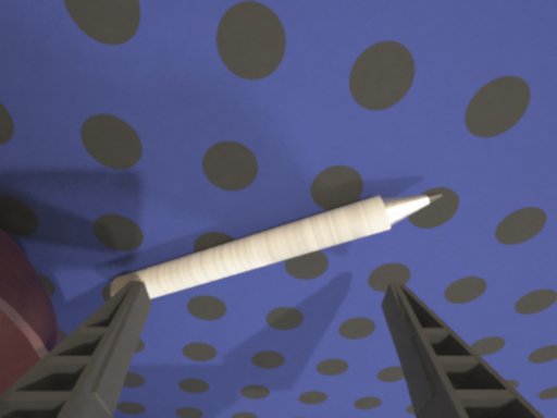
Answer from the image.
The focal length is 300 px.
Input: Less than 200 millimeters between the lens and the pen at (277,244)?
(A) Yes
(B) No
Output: A
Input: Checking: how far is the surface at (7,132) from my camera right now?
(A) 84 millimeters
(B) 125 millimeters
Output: A
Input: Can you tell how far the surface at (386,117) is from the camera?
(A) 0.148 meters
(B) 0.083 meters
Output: B
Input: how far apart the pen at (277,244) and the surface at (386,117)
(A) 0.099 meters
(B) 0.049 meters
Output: B
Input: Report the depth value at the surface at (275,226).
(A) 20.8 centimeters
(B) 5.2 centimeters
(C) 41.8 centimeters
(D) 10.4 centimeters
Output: D
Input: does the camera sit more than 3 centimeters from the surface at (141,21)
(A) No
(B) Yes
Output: B
